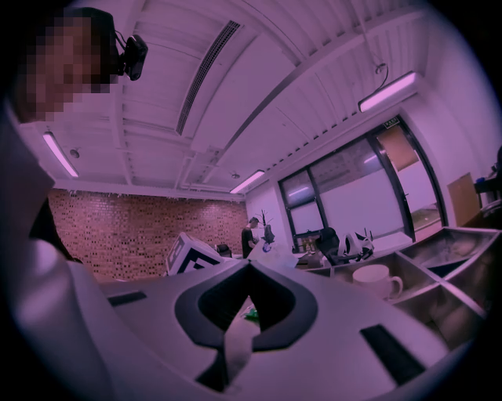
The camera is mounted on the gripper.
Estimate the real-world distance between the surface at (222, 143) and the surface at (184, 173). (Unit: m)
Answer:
Somewhere around 1.60 m.
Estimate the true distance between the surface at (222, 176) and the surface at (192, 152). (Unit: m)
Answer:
Around 1.32 m, point to point.
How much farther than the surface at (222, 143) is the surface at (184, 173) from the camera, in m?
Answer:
That's about 1.01 m.
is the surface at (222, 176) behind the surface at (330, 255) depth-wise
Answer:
Yes.
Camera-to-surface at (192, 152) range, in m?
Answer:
Looks like 2.28 m.
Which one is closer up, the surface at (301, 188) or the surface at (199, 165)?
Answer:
Pretty sure it's the surface at (199, 165).
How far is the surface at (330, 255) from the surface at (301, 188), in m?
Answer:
I get 2.25 m.
